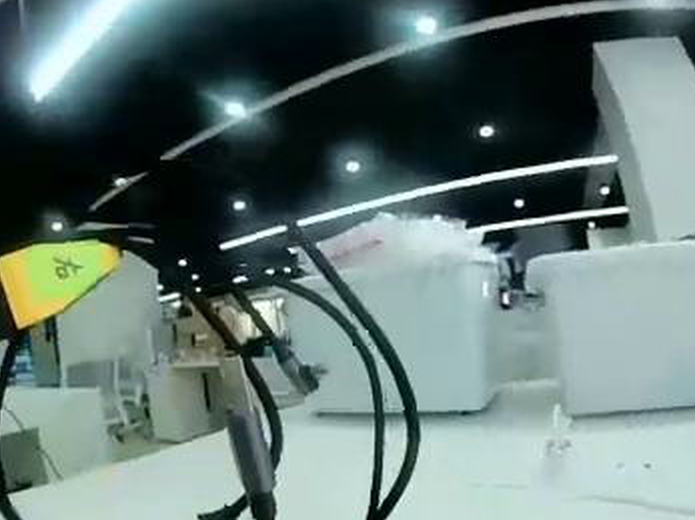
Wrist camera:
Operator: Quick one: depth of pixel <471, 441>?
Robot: 52.7 centimeters
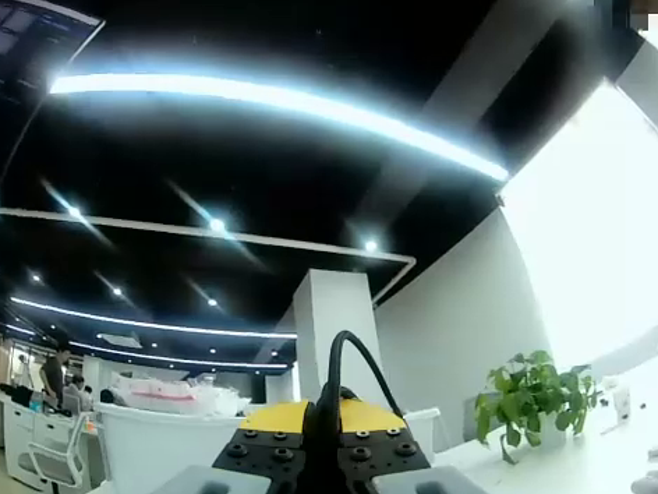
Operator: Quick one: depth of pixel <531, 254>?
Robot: 222.3 centimeters
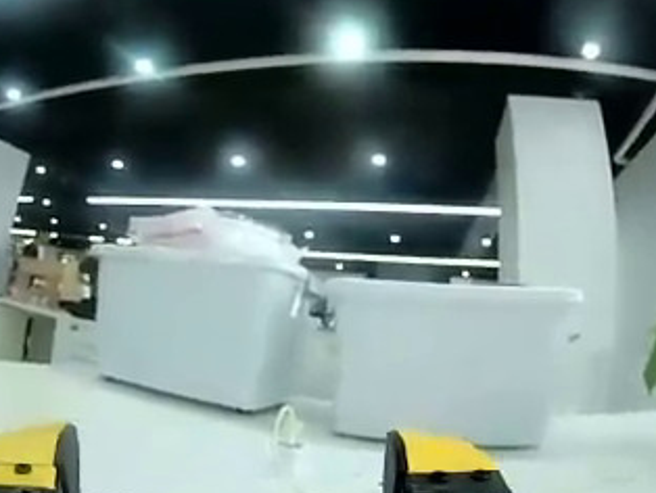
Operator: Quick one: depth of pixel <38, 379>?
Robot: 60.8 centimeters
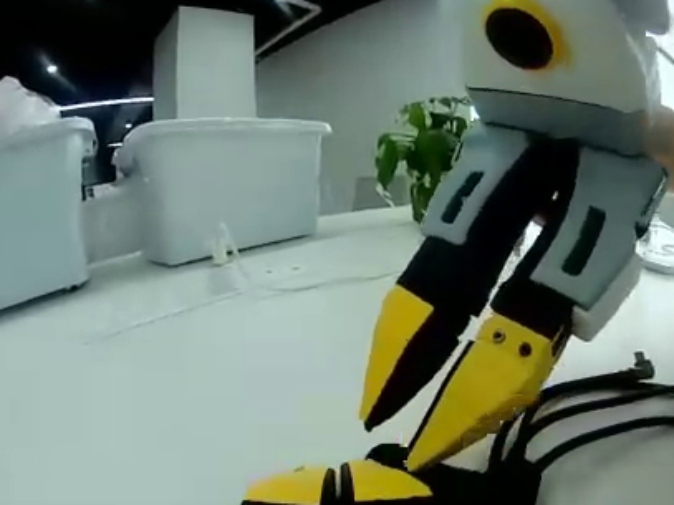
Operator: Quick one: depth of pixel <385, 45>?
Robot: 264.4 centimeters
